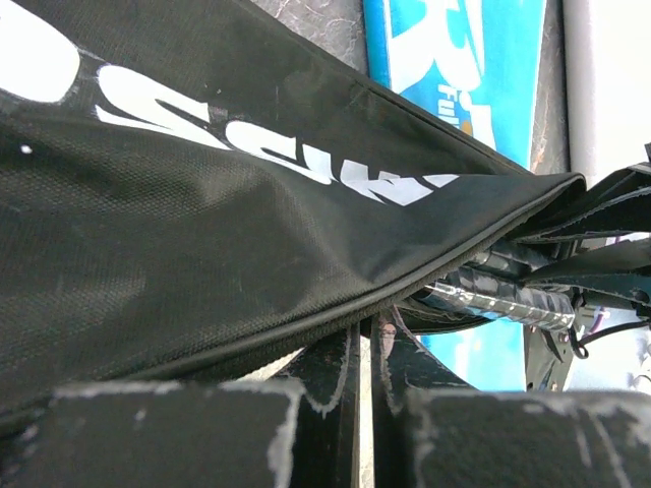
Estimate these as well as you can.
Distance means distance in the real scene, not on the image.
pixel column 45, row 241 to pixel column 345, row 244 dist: 0.086 m
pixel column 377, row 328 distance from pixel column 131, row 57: 0.129 m
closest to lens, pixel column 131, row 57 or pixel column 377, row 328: pixel column 377, row 328
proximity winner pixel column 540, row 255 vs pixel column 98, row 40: pixel column 98, row 40
